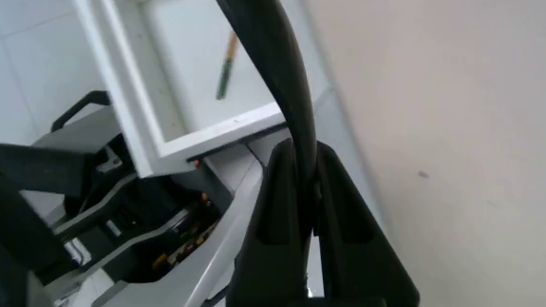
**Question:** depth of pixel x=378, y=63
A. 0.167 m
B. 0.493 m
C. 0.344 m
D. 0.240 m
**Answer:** A

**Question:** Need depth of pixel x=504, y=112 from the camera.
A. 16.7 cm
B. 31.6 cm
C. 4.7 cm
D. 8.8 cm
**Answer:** A

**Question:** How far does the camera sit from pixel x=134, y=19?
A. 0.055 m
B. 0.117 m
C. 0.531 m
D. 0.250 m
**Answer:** C

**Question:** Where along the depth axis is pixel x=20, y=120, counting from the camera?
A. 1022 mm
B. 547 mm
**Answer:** A

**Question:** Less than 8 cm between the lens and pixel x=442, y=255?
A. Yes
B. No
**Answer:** B

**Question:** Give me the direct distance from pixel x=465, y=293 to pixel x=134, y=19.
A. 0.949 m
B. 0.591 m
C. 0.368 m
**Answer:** B

